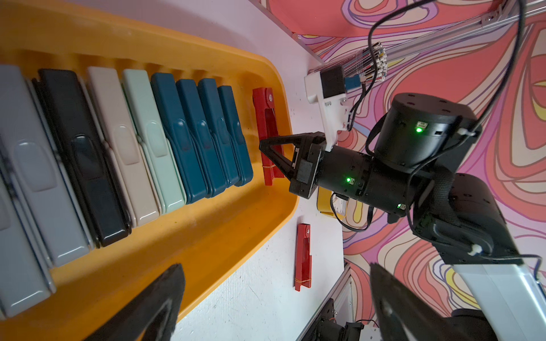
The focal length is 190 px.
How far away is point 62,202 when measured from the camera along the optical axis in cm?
14.7

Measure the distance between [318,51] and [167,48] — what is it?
541 mm

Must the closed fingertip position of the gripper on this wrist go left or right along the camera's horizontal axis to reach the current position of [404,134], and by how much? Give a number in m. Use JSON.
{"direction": "right", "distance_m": 0.125}

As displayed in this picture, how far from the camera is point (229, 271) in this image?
0.220 m

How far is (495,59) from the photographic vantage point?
50.4cm

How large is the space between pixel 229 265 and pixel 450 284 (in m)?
0.722

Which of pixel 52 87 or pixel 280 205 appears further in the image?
pixel 280 205

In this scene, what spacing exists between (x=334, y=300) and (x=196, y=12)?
77.2 cm

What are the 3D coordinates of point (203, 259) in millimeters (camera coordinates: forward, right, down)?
(240, -89, 109)

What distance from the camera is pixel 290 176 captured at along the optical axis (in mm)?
269

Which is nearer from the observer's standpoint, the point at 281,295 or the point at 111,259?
the point at 111,259

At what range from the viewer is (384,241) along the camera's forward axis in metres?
0.684

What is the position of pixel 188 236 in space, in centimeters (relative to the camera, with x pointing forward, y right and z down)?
(25.5, -11.3, 8.6)

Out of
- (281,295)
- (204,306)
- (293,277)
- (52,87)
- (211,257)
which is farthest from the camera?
(293,277)

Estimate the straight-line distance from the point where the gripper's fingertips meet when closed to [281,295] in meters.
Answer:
0.381

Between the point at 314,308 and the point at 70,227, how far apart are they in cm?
57.0

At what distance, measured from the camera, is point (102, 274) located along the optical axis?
18.6 cm

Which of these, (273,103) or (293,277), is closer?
(273,103)

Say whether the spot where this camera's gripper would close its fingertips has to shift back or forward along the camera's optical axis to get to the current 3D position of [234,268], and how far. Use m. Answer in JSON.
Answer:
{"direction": "forward", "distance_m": 0.132}

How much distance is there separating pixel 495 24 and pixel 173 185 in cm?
82.0

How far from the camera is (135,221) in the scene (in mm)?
182

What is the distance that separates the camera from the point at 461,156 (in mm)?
175

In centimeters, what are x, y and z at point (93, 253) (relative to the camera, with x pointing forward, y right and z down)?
(18.2, -17.2, 7.7)

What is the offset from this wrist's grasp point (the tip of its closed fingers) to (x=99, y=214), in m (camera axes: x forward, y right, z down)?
(0.067, -0.149, -0.012)

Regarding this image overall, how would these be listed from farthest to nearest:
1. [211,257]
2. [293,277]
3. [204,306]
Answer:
1. [293,277]
2. [204,306]
3. [211,257]

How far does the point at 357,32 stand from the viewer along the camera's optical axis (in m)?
0.537

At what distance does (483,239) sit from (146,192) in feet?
1.048
